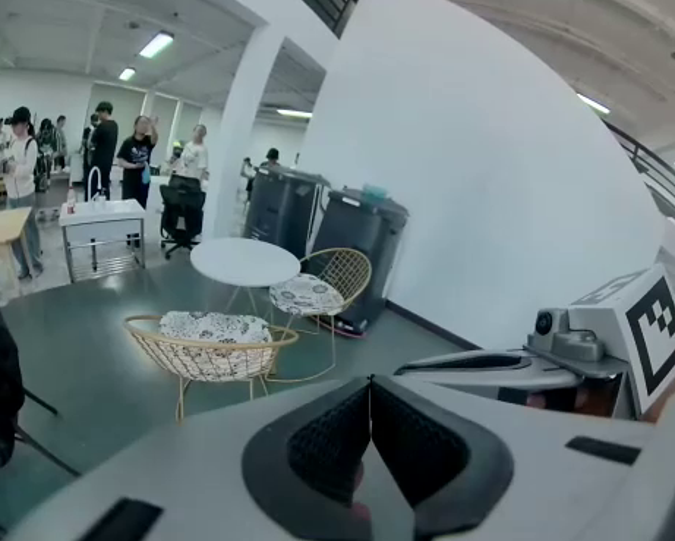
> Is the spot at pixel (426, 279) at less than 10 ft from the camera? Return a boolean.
true
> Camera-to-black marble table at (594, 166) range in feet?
I can't tell, because I don't see any black marble table.
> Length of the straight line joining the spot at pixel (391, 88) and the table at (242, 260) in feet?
about 7.2 ft
